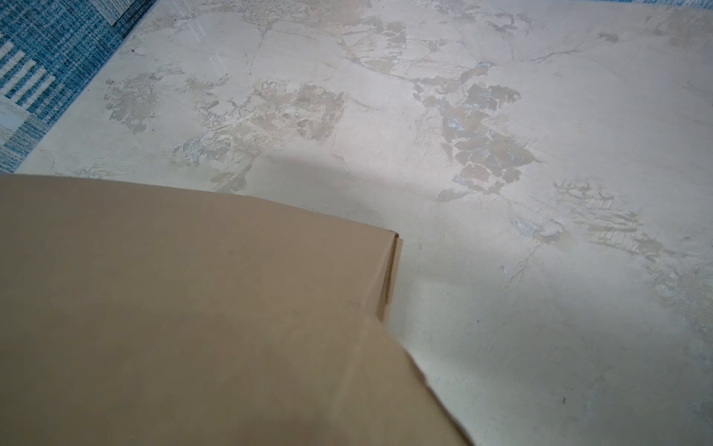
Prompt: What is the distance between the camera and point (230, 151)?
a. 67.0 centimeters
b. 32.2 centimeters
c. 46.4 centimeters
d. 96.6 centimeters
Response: b. 32.2 centimeters

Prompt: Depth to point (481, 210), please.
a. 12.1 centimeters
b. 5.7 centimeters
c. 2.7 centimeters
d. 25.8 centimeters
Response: d. 25.8 centimeters

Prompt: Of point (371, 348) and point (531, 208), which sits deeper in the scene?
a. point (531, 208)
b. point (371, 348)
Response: a. point (531, 208)

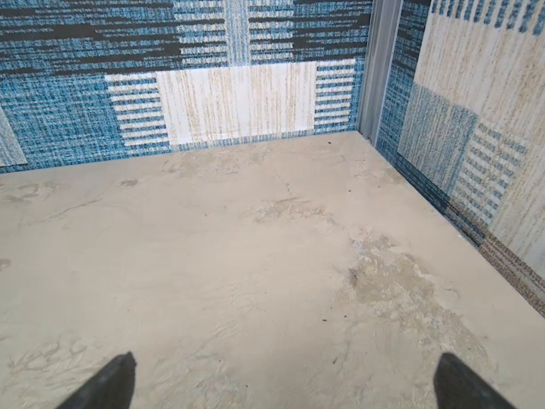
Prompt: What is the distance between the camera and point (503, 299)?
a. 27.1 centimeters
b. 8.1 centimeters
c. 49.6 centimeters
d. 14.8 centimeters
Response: a. 27.1 centimeters

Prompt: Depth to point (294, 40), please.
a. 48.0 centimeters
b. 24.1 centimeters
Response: a. 48.0 centimeters

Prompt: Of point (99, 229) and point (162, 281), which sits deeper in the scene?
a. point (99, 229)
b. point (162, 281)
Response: a. point (99, 229)

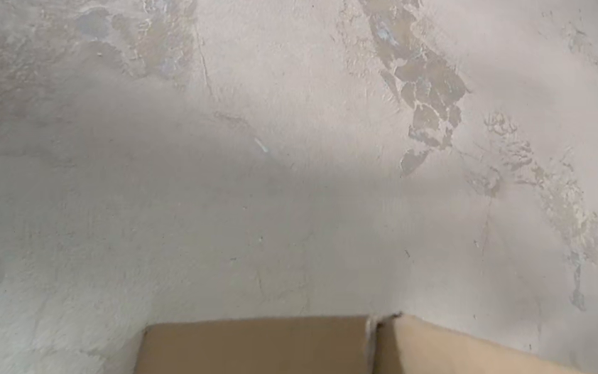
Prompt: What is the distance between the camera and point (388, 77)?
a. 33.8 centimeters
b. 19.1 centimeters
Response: a. 33.8 centimeters

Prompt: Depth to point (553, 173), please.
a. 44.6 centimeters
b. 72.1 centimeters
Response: a. 44.6 centimeters

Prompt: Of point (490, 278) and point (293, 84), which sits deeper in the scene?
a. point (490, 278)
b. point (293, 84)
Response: a. point (490, 278)

